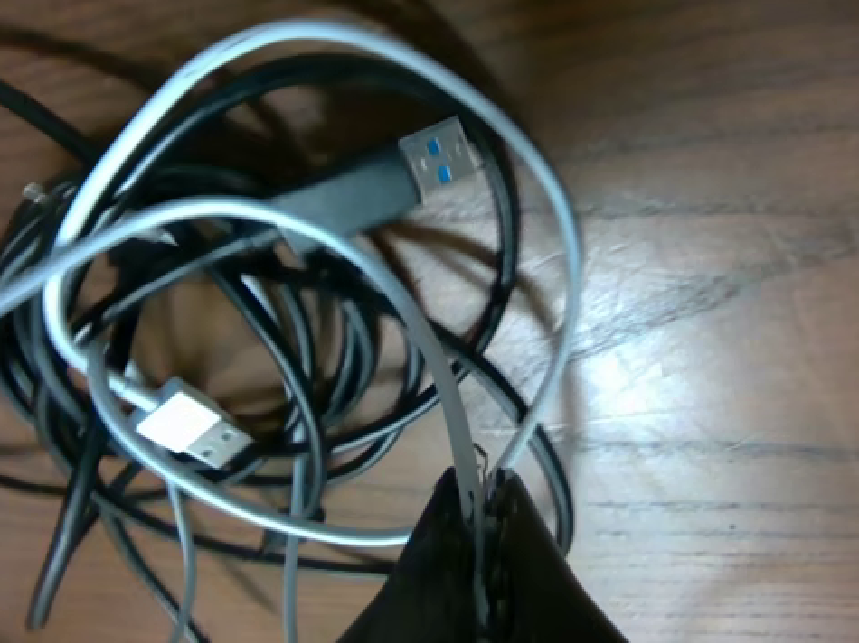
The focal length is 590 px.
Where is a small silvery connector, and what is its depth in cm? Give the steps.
Location: (188, 425)
Edge pixels: (159, 405), (233, 456)
Apparent span = √((233 − 159)² + (456 − 405)²) = 90 px
Actual span ≈ 2.4 cm
Distance = focal length × actual span / apparent span = 590 × 2.4 / 90 = 15.7 cm
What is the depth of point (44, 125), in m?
0.133
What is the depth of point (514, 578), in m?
0.063
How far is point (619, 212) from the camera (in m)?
0.123
